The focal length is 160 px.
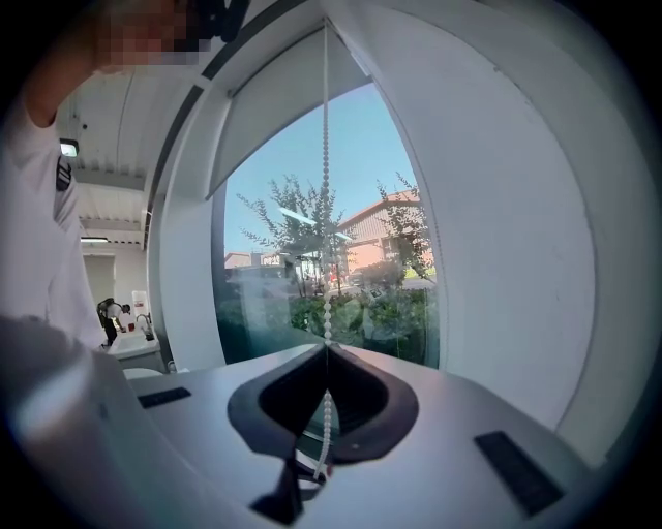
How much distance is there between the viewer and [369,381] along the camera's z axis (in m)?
0.07

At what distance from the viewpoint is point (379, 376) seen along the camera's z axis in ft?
0.22

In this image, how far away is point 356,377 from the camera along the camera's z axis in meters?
0.08

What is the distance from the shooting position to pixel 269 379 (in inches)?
2.47

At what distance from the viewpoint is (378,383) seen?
0.06m

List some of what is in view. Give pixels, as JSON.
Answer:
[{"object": "bead chain", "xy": [326, 208]}, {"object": "roller blind", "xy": [284, 109]}]
